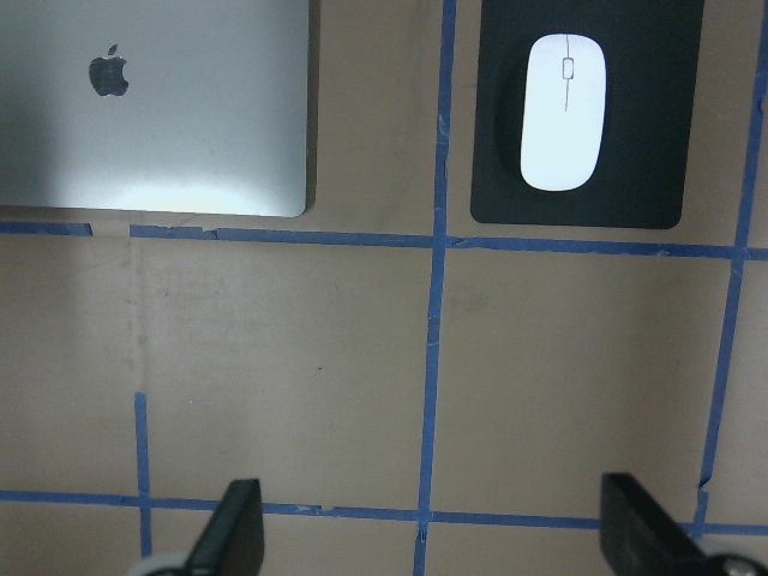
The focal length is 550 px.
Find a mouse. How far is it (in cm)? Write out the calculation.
Pixel: (564, 113)
Endpoints: (557, 190), (570, 34)
Size in pixels = sqrt((570 - 557)**2 + (190 - 34)**2) = 157 px
Actual size ~ 11.3 cm
Distance = focal length * actual size / size in pixels = 550 * 11.3 / 157 = 39.6 cm
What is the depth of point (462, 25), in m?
0.418
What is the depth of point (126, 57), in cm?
42.4
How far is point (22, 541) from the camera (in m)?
0.498
